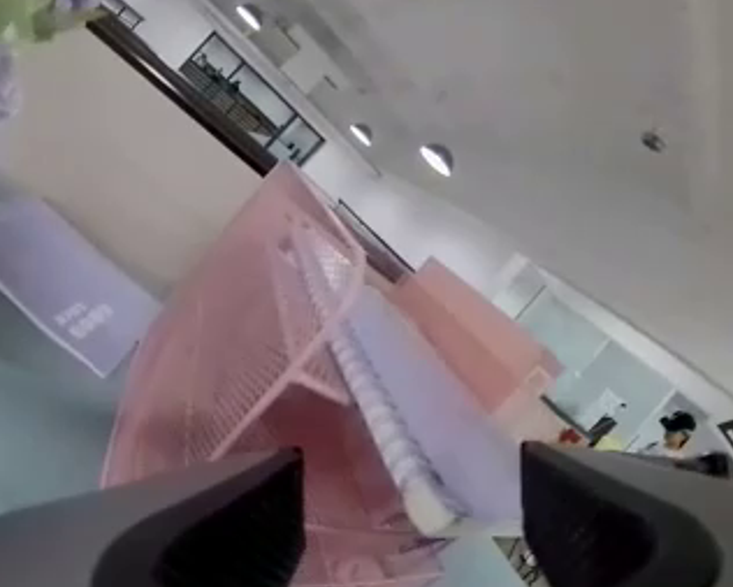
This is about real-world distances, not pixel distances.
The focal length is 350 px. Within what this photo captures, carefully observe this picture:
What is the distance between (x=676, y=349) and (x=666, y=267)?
0.948 metres

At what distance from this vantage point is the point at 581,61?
8.524ft

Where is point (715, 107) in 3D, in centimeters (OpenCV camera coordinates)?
(281.2, -152.4, 177.4)

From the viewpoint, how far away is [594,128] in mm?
3223

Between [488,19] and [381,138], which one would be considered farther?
[381,138]

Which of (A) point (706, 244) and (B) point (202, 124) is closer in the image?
(B) point (202, 124)

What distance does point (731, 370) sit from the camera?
227.5cm

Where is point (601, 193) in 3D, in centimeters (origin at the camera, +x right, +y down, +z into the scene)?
(308.5, -131.8, 384.4)

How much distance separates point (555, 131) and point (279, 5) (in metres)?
5.034

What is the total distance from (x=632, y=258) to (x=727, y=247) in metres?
1.126

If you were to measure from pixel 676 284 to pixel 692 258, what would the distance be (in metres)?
0.372

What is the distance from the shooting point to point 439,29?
11.941ft

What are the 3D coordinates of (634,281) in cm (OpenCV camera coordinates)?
(303.5, -10.9, 326.7)

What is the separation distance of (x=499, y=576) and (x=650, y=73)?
3.635 metres

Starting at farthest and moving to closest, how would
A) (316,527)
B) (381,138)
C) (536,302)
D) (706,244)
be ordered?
(381,138) → (536,302) → (706,244) → (316,527)

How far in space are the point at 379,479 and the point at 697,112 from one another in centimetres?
367.7

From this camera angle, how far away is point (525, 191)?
4.667 metres

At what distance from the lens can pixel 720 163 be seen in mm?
2126

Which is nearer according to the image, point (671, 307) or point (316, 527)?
point (316, 527)

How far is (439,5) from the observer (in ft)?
10.731

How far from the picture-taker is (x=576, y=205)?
4.041 metres

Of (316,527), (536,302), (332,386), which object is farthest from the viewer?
(536,302)

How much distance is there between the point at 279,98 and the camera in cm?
635.8
